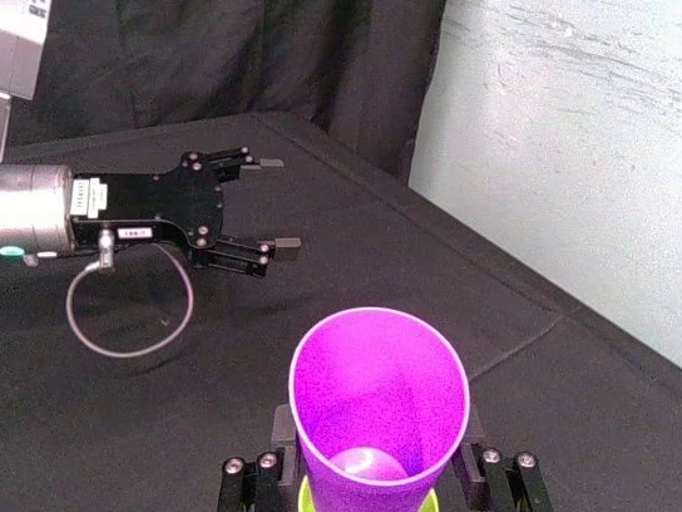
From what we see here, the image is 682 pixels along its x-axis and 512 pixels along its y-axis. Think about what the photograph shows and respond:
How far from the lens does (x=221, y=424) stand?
34.1 centimetres

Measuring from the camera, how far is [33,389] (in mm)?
350

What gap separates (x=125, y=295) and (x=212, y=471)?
0.19 m

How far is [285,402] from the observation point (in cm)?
36.2

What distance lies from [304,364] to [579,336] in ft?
1.18

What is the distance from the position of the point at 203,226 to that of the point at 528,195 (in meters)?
0.64

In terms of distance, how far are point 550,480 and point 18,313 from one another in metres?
0.43

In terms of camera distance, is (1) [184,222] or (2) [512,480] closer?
(2) [512,480]

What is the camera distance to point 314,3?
733 mm

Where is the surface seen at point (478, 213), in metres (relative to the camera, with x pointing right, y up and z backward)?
(0.257, 0.078, -0.924)

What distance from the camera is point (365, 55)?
0.83 meters

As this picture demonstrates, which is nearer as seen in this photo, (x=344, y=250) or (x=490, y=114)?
(x=344, y=250)

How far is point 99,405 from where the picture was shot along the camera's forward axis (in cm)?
34.4

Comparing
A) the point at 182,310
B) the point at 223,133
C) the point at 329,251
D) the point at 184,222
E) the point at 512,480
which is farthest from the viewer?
the point at 223,133

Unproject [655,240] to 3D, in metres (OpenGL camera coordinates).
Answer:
(0.427, 0.021, -0.664)

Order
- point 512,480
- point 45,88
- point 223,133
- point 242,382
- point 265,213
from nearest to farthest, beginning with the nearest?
point 512,480 < point 242,382 < point 265,213 < point 45,88 < point 223,133

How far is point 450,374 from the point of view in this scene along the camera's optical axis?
0.545 ft

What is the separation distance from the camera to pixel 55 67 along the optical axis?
2.102ft

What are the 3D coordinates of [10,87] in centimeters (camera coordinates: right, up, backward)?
(-15.2, 7.8, -22.7)

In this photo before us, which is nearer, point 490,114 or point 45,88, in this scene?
point 45,88

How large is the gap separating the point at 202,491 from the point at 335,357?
0.18 m

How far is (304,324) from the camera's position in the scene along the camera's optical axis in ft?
1.41

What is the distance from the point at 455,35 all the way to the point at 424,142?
209mm
